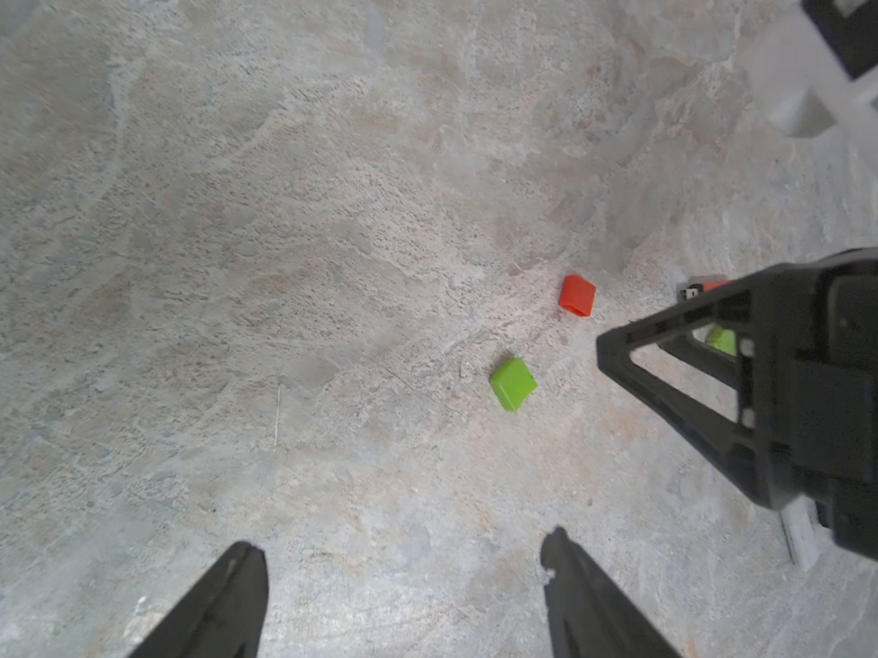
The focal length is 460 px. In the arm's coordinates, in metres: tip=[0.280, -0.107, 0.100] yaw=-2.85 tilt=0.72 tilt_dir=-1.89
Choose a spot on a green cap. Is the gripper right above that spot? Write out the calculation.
Green cap: at (513, 382)
Where the gripper would land: (305, 465)
Error right in the picture ~ 0.092 m
Error up in the picture ~ 0.026 m
Picture right, in the arm's axes = (cos(yaw), sin(yaw)) = (cos(-2.85), sin(-2.85)) = (-0.958, -0.287)
Picture up, in the arm's axes = (-sin(yaw), cos(yaw)) = (0.287, -0.958)
Move = error right * picture right + error up * picture up = 0.092 * (-0.958, -0.287) + 0.026 * (0.287, -0.958) = (-0.081, -0.051) m
Target = tip + move = (0.280, -0.107) + (-0.081, -0.051) = (0.199, -0.158) m
Distance to move = sqrt((-0.081)**2 + (-0.051)**2) = 0.096 m
Lined up (within 0.02 m)? 0.096 >= 0.02, so no
